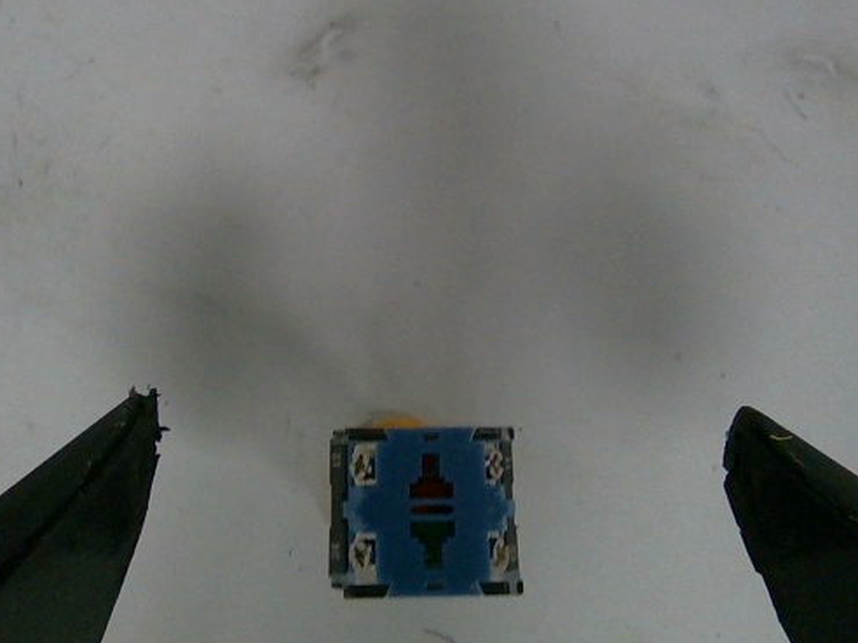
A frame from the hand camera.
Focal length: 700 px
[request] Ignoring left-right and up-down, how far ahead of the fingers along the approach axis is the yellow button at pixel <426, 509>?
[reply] 0.008 m
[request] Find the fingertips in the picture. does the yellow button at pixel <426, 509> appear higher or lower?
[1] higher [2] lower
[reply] [2]
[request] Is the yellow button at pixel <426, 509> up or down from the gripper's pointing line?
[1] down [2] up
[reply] [1]
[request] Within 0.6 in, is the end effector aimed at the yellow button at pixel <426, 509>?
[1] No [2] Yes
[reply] [1]
